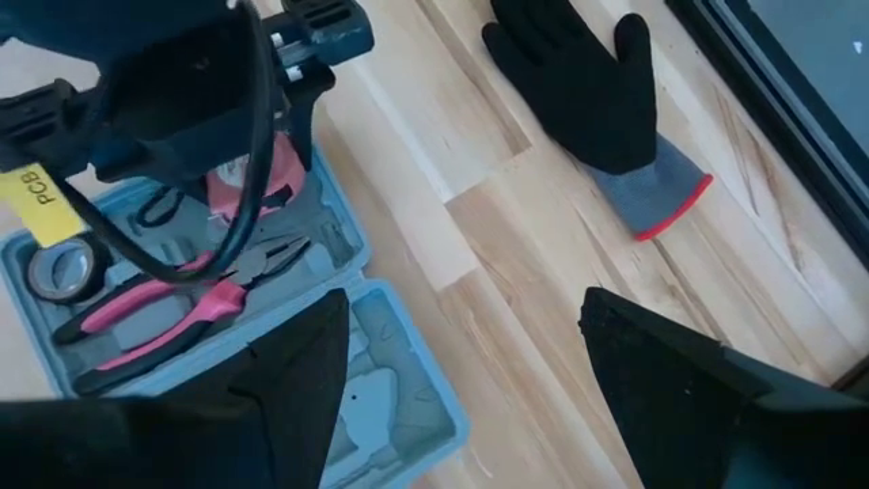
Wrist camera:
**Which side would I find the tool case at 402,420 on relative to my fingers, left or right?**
The answer is left.

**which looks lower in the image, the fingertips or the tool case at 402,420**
The tool case at 402,420 is lower in the image.

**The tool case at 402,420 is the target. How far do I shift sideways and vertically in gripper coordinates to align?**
It's 3.0 cm to the left and 15.3 cm down in the gripper's frame.

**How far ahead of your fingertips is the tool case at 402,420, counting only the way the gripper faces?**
Roughly 13.2 cm.

